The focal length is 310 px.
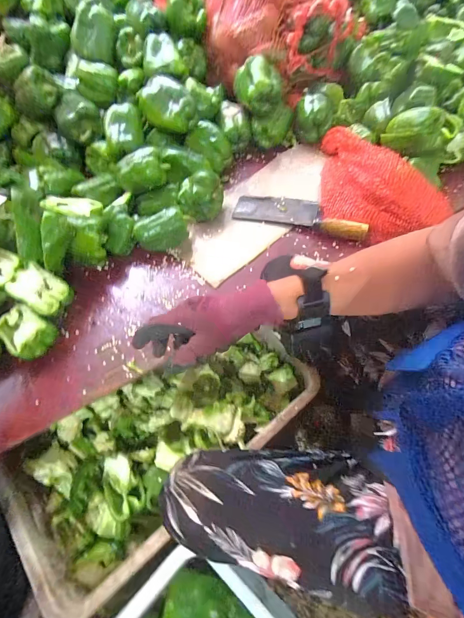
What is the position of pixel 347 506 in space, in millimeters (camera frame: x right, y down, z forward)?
(117, 202, 313)

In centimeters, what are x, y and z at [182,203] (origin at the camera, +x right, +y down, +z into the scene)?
(-10.0, -21.0, 62.9)

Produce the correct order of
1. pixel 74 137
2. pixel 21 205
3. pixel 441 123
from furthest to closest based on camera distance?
pixel 74 137
pixel 441 123
pixel 21 205

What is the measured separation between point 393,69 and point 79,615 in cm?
113.2

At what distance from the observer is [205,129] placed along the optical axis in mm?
688

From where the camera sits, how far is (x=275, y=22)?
72.0 centimetres

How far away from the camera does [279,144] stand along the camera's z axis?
2.472 feet

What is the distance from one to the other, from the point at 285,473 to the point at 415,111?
68.7cm

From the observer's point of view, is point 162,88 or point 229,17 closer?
point 162,88

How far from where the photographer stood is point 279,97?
2.277 feet

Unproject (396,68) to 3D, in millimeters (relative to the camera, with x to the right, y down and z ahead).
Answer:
(367, -537, 723)

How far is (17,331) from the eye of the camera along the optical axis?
475mm

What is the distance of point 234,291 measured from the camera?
1.759ft

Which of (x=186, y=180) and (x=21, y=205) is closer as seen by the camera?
(x=21, y=205)

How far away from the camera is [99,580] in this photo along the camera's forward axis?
1.480 feet

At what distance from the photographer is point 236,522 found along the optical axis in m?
0.28

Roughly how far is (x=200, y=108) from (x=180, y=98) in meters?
0.09

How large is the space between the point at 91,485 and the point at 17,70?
0.85 metres

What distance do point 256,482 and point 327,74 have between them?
3.060 ft

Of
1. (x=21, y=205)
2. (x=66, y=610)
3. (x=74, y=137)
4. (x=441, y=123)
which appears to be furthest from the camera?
(x=74, y=137)

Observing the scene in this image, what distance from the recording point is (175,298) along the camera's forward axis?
53.9cm

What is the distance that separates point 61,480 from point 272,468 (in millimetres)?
393

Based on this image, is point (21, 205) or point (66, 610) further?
point (21, 205)
